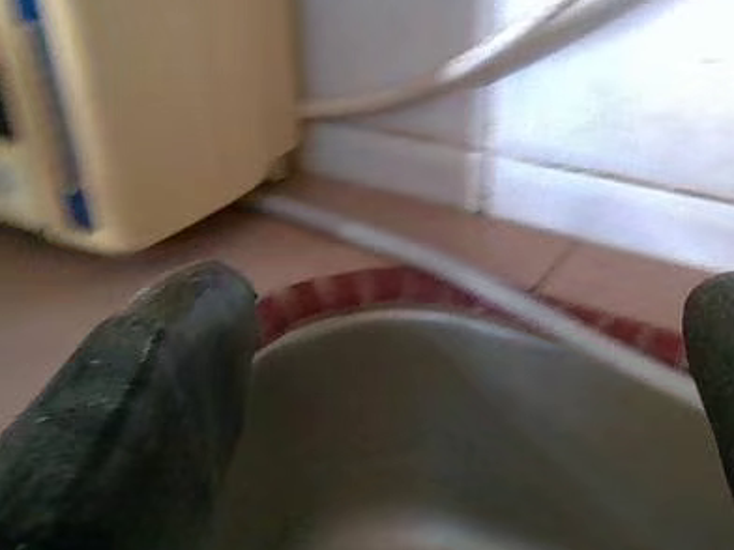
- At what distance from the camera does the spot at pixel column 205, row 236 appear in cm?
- Approx. 39.0 centimeters
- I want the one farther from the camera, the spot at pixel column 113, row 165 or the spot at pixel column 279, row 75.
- The spot at pixel column 279, row 75
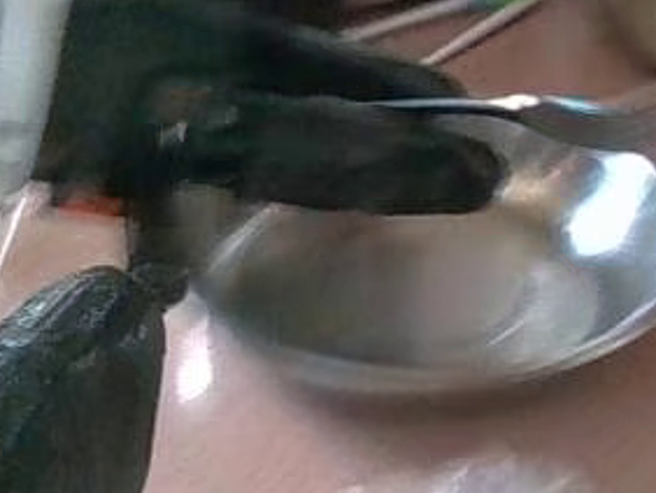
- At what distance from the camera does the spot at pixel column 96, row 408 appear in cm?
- Approx. 8.0 centimeters
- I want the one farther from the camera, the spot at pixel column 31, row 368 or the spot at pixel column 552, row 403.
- The spot at pixel column 552, row 403
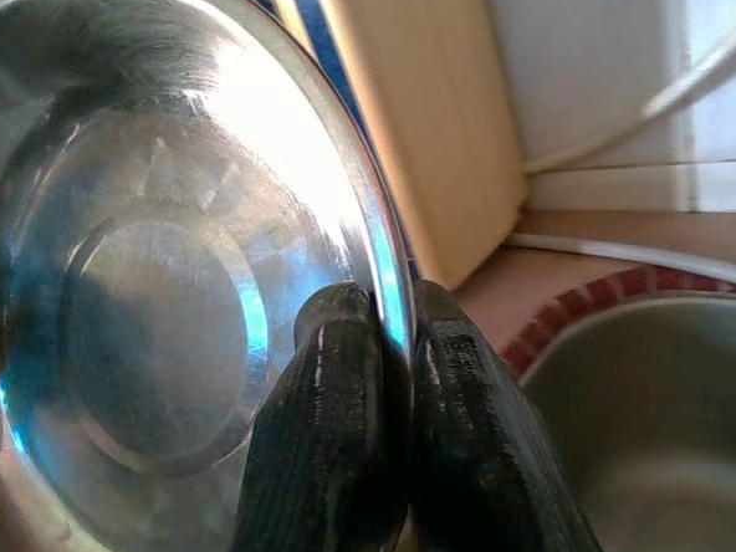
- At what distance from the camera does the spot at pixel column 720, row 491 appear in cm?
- Approx. 31.9 centimeters
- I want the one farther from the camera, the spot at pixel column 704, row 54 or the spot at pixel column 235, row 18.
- The spot at pixel column 704, row 54
